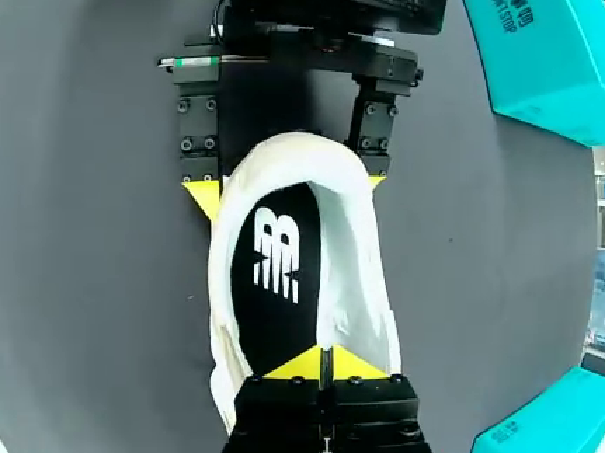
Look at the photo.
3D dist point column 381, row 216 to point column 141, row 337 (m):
0.213
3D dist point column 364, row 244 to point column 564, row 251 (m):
0.386
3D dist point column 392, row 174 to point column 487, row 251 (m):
0.138
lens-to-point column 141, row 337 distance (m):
0.191
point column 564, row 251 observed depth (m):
0.301
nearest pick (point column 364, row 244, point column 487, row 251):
point column 364, row 244
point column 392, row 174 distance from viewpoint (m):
0.232
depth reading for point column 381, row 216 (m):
0.231
